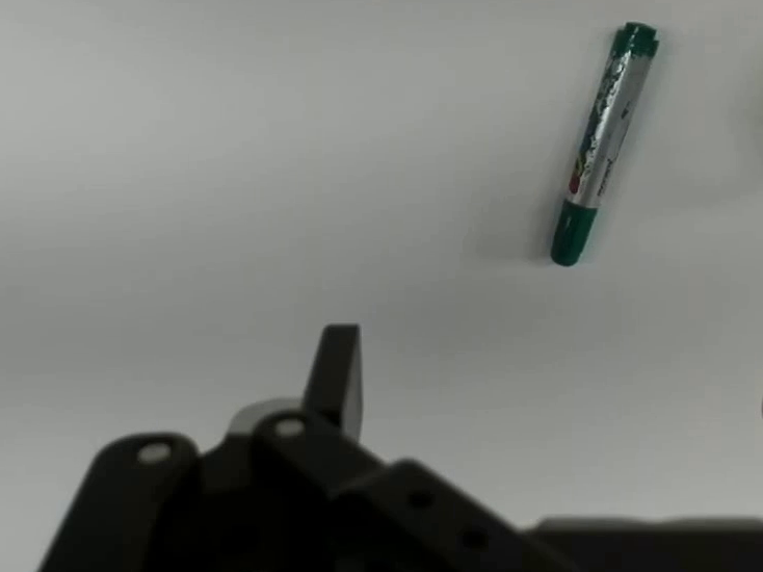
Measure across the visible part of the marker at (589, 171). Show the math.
Actual size ~ 12.0 cm
Edge pixels: (557, 263), (642, 24)
Size in the image = sqrt((642 - 557)**2 + (263 - 24)**2) = 254 px
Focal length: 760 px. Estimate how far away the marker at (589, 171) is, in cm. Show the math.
Depth = focal length * actual size / size in the image = 760 * 12.0 / 254 = 35.9 cm
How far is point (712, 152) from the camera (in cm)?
37.5
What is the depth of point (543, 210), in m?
0.392
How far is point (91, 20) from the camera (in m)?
0.366
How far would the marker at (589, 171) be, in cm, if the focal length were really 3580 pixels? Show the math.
Depth = focal length * actual size / size in the image = 3580 * 12.0 / 254 = 169.1 cm
